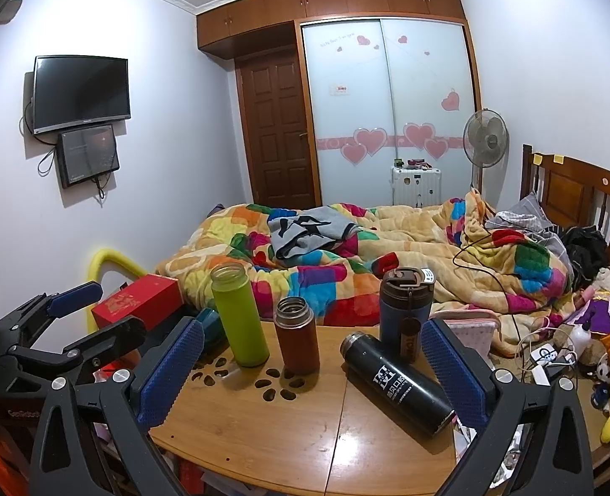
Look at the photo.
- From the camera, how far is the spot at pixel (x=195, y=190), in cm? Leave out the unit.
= 210.6
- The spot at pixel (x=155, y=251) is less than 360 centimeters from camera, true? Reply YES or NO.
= YES
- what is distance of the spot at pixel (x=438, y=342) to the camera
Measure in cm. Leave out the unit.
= 9.6
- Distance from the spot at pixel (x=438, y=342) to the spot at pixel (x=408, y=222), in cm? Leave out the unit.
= 108.7
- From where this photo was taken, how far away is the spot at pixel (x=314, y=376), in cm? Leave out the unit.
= 38.6
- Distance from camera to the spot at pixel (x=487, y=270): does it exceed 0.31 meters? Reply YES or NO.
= YES
